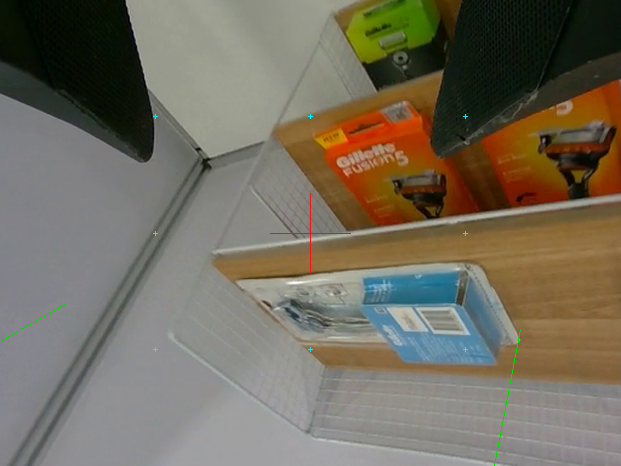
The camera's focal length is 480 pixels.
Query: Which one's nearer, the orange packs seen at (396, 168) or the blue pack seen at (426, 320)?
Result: The blue pack
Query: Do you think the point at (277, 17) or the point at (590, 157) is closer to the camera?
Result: The point at (590, 157)
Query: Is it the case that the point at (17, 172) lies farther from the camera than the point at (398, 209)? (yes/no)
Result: Yes
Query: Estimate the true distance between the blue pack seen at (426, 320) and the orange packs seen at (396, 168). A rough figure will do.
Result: ~0.17 m
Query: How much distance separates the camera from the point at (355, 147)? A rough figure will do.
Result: ~0.43 m
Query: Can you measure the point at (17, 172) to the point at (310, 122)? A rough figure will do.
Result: ~0.52 m
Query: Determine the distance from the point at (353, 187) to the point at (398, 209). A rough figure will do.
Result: ~0.05 m
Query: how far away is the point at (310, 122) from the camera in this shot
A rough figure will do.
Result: ~0.45 m
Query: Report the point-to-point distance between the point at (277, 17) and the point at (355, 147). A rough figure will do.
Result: ~0.33 m
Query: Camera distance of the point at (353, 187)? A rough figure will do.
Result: ~0.47 m
